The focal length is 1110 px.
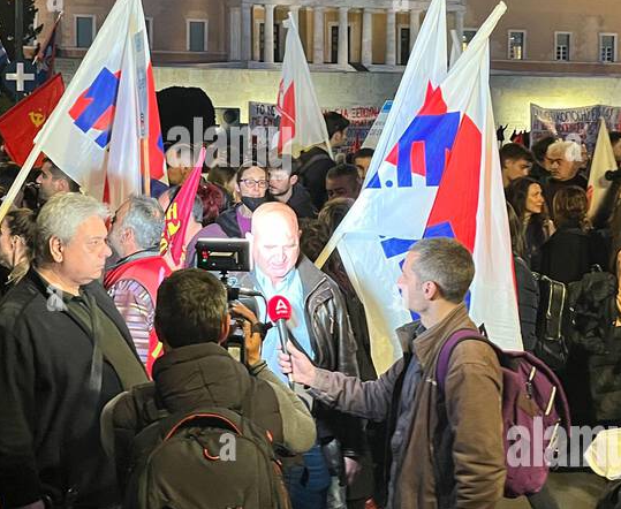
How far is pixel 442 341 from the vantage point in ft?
11.3

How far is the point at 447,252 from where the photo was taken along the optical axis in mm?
3509

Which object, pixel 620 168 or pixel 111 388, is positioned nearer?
pixel 111 388

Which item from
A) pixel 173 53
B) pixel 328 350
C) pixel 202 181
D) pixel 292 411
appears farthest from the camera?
pixel 173 53

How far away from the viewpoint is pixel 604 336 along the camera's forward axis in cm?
634

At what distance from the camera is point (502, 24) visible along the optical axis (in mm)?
58304

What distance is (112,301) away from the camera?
13.6ft

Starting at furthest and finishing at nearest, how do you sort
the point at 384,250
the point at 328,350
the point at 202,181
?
the point at 202,181 → the point at 384,250 → the point at 328,350

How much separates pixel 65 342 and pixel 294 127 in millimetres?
7314

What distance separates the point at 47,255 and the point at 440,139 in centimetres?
212

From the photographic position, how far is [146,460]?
8.87ft

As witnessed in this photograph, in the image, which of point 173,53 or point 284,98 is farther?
point 173,53

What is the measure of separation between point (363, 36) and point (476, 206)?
169ft

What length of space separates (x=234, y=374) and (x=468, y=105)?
8.15 feet

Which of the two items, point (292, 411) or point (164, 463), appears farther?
point (292, 411)

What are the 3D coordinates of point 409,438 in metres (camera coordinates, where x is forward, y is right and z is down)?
(3.44, 0.30, 0.56)

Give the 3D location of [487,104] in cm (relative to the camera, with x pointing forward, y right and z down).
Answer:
(478, 75, -64)

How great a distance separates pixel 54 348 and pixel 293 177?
4.19m

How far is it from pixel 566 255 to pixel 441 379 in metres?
3.51

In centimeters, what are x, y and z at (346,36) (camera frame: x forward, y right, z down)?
(5474, 175, -1081)

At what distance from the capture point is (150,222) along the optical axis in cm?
477

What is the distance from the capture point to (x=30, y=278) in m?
3.65

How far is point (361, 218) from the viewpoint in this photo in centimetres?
502
